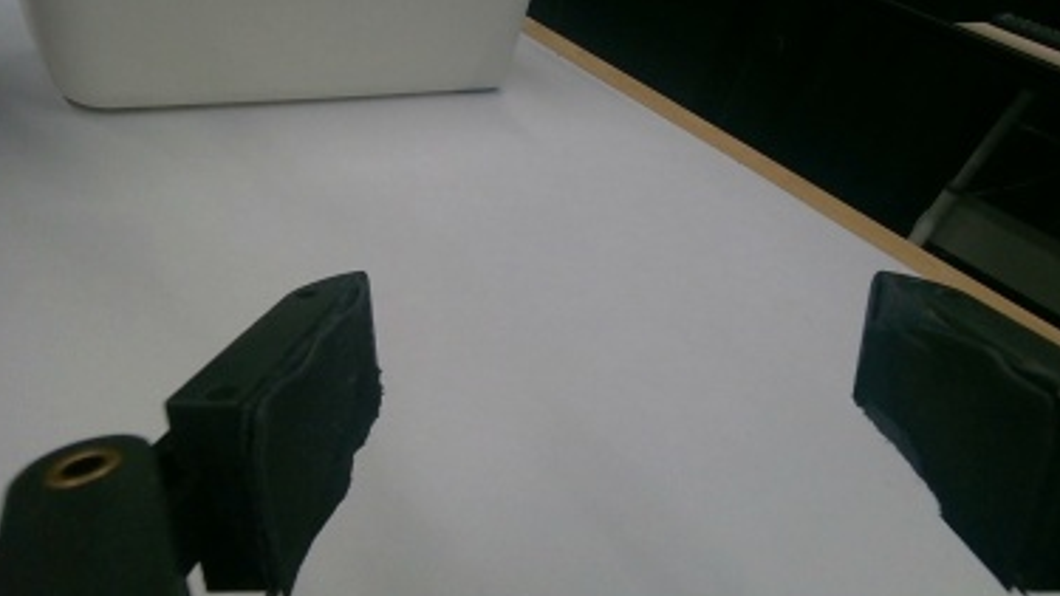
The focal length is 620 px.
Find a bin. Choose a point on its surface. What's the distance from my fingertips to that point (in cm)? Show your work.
Where the fingertips would meet: pixel (609, 301), depth ~ 11.2 cm
Bin: pixel (272, 24), depth ~ 31.6 cm
Forward = object depth - fingertip depth = 31.6 - 11.2 = 20.4 cm
Right of the fingertips ~ -15.8 cm
Down from the fingertips ~ -13.1 cm
Straight-line distance = sqrt(forward**2 + right**2 + down**2) = sqrt(20.4**2 + (-15.8)**2 + (-13.1)**2) = 28.9 cm
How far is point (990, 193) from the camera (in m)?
1.54
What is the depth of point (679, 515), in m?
0.21
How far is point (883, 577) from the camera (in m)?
0.21
